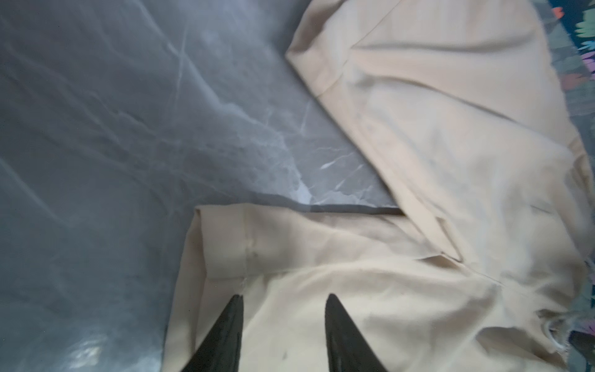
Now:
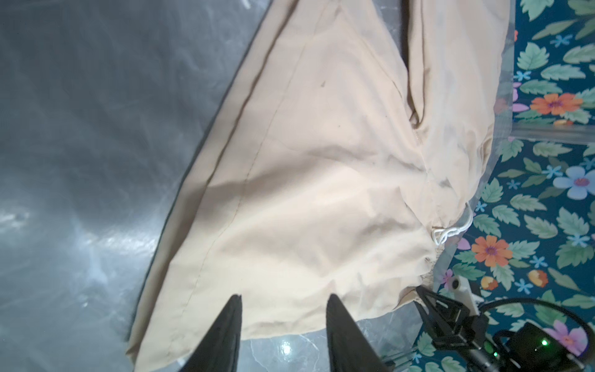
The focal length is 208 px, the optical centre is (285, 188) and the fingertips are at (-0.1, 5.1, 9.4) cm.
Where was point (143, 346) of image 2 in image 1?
out of view
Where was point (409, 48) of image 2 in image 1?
[403, 209]
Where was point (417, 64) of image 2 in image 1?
[421, 216]
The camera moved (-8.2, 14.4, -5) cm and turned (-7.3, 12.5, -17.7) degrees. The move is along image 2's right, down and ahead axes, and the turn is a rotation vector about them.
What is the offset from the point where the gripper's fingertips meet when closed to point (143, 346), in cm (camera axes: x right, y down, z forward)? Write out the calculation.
Same point in image 1: out of view, so can't triangulate
Estimated depth ≈ 14.2 cm
Right of the camera ≈ -9.7 cm
Down from the camera ≈ 10.1 cm
Offset = (right, down, depth) - fingertips = (-9.7, 10.1, 14.2) - (-0.1, 5.1, 9.4) = (-9.6, 5.0, 4.8) cm
Would closing now pinch that exact spot? no
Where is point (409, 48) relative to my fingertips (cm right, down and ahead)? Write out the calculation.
Same point in image 1: (403, 209)
Lens distortion: small
With the camera's turn undone = (403, 209) rotated by (7.3, -12.5, 17.7) degrees = (342, 207)
Disparity in y = 207 - 48 = 159 px
Pixels from centre = 207 - 188 = 19 px
Depth = (focal length * move down - pixels from centre * move ahead) / disparity = (208 * 14.4 - 19 * (-5)) / 159 = (2995.2 - (-95)) / 159 = 3090.2 / 159 = 19.4 cm
Right of the camera ≈ 11.6 cm
Down from the camera ≈ -12.2 cm
Offset = (right, down, depth) - fingertips = (11.6, -12.2, 19.4) - (-0.1, 5.1, 9.4) = (11.7, -17.3, 10.0) cm
Would closing now pinch that exact spot? no
